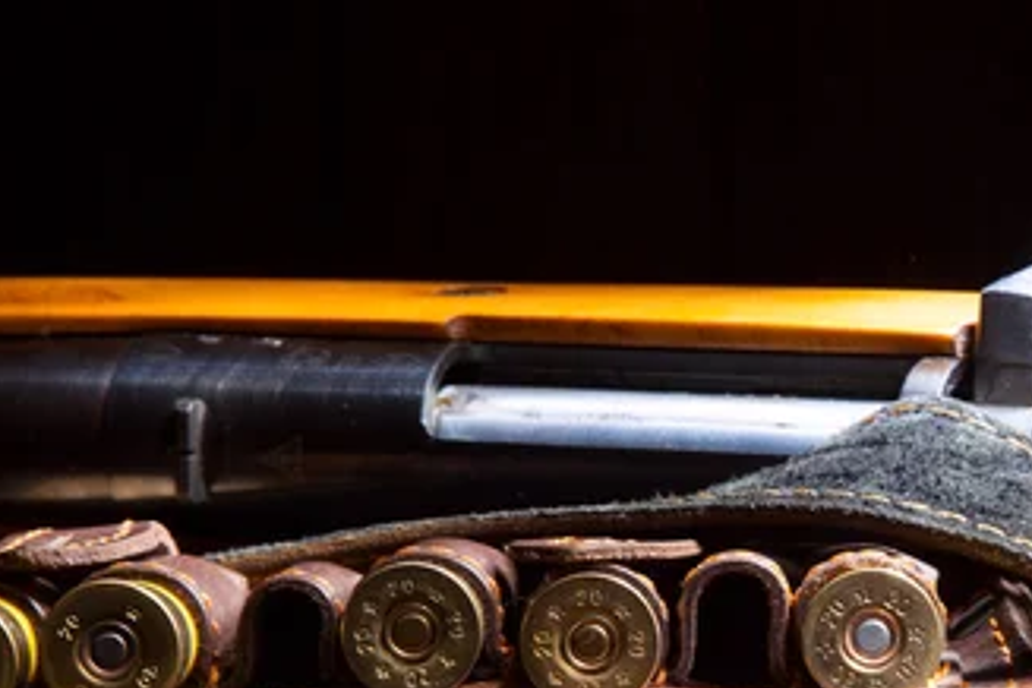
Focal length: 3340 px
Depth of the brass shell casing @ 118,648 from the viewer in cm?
40.8cm.
